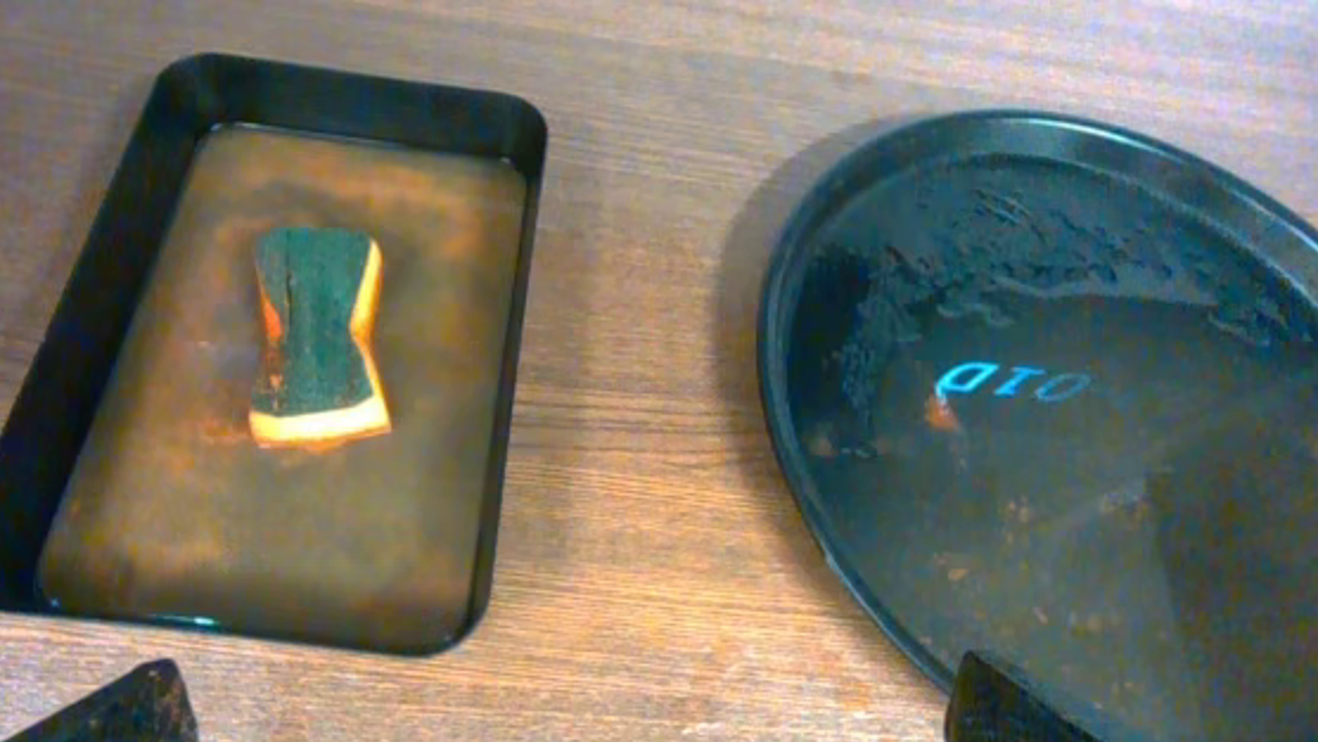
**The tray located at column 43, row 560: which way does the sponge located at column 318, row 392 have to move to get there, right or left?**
left

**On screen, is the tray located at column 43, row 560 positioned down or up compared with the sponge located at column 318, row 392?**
down

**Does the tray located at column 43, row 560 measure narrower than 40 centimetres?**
Yes

